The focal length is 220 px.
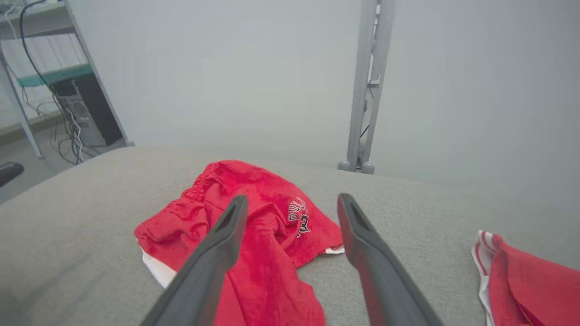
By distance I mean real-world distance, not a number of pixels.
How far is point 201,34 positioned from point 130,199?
0.543 metres

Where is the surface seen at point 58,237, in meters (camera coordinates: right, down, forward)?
(-0.339, 0.113, 0.315)

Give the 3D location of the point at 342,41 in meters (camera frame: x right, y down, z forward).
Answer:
(0.140, -0.313, 0.580)

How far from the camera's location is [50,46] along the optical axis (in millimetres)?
1628

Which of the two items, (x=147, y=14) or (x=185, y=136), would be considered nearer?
(x=147, y=14)

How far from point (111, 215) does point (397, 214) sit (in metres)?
0.443

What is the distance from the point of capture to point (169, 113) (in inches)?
34.38

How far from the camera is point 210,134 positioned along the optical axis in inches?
34.08

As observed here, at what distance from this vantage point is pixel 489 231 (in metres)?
0.301

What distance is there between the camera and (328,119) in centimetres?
69.5

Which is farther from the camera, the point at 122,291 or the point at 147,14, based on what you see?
the point at 147,14

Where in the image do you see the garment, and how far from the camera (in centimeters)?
[263, 231], 26.3 centimeters

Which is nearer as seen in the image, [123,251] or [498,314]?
[498,314]

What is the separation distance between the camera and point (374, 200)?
36.4 cm

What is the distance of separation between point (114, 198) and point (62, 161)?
162.8 centimetres

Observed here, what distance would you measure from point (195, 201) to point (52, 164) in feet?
6.017

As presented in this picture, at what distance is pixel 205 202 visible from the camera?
30.4 centimetres

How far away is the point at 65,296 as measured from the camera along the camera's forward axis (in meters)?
0.243
